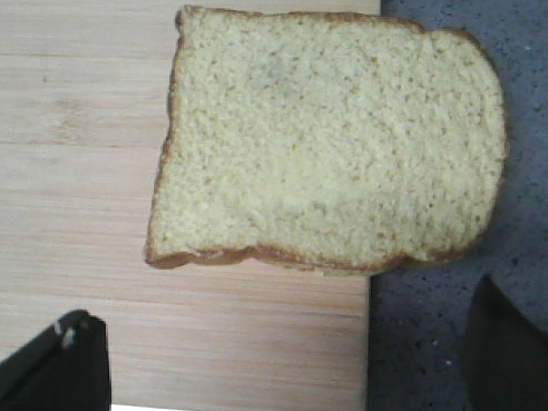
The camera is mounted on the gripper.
Along the viewing direction, how far away is point (525, 96)? Tell me briefly. It's about 25.6 centimeters away.
Compute the norm of the vector from point (519, 257) to point (90, 258). Tell me briefly. Straight line: 18.6 centimeters.
What distance is point (519, 257) from the camera at? Tell me briefly. It's about 23.8 centimeters away.
How far does point (479, 145) lie from the point of view of this shot? Tell me briefly. Somewhere near 21.9 centimeters.
Tell me the distance from the viewpoint to point (188, 80). Tell me briefly. Depth: 23.8 centimeters.
